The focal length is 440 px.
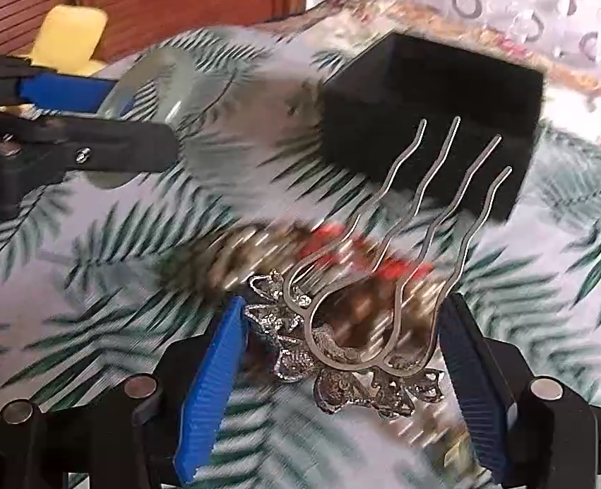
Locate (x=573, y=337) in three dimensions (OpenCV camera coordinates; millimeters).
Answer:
(135, 51, 185)

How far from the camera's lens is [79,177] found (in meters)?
0.278

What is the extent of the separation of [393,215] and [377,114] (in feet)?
0.193

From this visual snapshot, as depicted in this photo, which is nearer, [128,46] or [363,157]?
[363,157]

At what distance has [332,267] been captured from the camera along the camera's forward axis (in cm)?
19.0

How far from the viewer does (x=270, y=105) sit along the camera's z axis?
0.338 metres

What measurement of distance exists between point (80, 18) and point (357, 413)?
0.669 metres

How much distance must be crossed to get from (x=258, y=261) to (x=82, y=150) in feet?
0.330

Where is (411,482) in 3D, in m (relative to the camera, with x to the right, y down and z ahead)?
(0.040, 0.094, 0.148)

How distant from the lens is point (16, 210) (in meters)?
0.099

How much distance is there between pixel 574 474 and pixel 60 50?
0.732m

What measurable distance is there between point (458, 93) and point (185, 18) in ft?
3.189

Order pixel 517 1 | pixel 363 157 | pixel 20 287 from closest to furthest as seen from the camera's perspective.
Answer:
pixel 20 287 → pixel 363 157 → pixel 517 1

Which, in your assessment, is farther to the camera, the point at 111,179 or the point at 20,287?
the point at 20,287

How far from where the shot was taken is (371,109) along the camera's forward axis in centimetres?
23.2

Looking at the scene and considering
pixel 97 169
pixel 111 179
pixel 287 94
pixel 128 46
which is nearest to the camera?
pixel 97 169

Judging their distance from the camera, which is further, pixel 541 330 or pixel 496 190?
pixel 496 190

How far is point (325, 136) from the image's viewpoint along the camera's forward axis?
266mm

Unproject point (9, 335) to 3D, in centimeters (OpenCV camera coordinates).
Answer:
(-15.5, 5.2, 19.0)

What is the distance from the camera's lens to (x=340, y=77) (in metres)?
0.259

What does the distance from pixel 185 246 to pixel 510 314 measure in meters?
0.174

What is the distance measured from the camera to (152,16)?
3.079 ft

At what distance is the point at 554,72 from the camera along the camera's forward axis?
1.079m
